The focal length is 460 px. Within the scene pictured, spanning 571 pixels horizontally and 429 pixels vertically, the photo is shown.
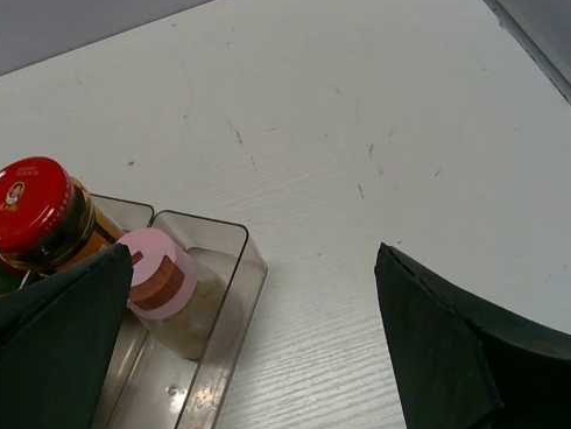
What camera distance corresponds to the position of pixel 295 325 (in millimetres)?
335

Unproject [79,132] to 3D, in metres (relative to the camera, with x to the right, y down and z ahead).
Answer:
(-0.224, -0.089, 0.487)

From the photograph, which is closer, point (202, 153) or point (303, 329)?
point (303, 329)

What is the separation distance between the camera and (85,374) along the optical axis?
0.113 metres

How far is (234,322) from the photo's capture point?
1.049ft

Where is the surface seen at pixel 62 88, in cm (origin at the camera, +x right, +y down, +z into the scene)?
(-26.7, -15.1, 53.2)

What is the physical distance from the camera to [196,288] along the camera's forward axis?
278mm

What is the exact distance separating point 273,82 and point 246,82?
0.029m

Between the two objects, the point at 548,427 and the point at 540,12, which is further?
the point at 540,12

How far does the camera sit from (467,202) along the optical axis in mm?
355

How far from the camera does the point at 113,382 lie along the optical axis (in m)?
0.340

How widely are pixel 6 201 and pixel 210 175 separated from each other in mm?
185

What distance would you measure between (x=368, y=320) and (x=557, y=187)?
0.575 ft

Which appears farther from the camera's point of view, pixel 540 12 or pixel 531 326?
pixel 540 12

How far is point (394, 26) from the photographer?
0.468m

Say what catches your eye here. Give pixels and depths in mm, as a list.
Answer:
- table (365, 93): 430 mm

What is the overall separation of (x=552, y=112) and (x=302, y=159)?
21.1 cm

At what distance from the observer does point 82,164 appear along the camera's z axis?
461 mm
